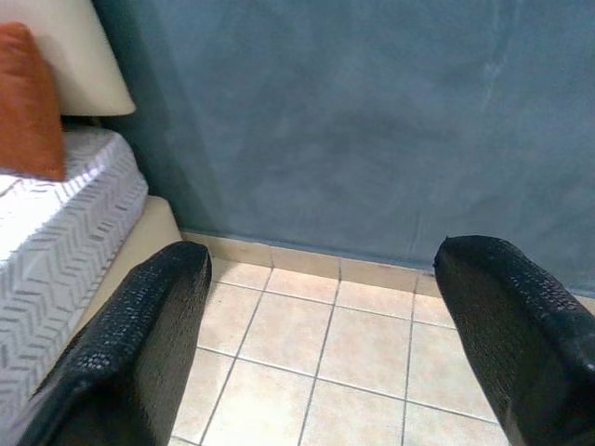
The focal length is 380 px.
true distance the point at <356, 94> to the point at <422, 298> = 507 millimeters
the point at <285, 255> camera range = 909 millimeters
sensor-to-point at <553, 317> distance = 61 millimeters
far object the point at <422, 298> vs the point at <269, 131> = the point at <422, 298>
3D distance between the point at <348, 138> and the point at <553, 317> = 600 millimeters
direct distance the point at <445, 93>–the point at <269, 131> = 297 millimeters
